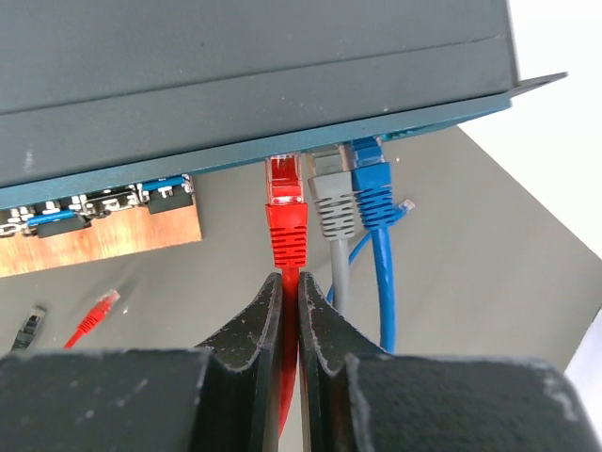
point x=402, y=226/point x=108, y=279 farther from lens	Point x=402, y=226
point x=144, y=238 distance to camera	366 mm
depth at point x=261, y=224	402 mm
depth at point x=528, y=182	481 mm
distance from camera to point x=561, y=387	36 mm
